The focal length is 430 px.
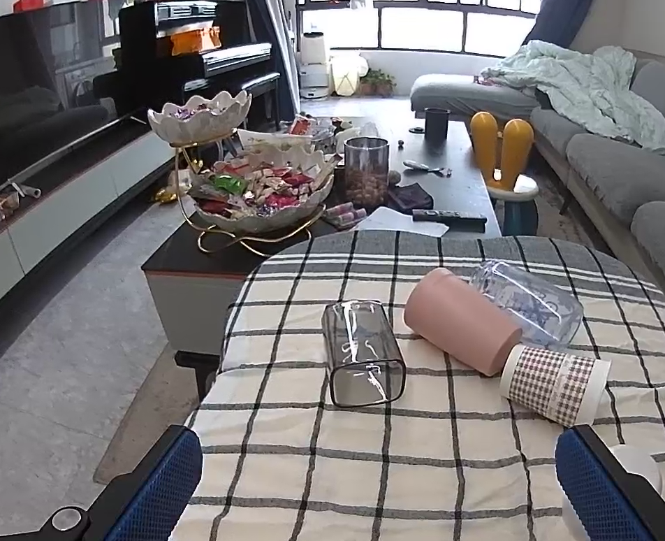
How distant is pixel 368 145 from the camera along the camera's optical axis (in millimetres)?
950

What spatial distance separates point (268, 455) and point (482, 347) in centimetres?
21.8

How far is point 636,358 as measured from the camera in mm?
396

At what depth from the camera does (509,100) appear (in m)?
2.250

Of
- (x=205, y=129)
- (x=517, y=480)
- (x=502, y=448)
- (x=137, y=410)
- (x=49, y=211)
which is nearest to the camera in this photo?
(x=517, y=480)

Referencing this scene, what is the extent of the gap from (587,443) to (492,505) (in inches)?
9.84

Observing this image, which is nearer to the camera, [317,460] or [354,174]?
[317,460]

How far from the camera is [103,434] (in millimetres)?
939

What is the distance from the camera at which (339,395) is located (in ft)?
1.291

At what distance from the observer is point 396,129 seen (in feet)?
5.122

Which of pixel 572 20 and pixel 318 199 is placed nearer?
pixel 318 199

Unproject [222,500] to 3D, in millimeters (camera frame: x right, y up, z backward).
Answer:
(-93, -181, -302)

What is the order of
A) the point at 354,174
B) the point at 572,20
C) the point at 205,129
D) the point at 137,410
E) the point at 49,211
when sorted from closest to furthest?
the point at 205,129 → the point at 354,174 → the point at 137,410 → the point at 49,211 → the point at 572,20

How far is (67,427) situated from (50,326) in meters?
0.525

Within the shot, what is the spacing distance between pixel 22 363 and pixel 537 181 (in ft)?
8.396

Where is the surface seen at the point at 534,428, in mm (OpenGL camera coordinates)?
(183, -143, -342)

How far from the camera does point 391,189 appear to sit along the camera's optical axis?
101.1cm

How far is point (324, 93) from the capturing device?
4501 mm

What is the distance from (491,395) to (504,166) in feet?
3.985

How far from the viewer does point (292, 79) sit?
324.4cm

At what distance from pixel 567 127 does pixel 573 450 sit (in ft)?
6.781

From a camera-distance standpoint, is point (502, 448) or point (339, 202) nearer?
point (502, 448)

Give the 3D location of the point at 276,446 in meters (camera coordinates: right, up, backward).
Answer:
(-0.050, -0.151, -0.346)
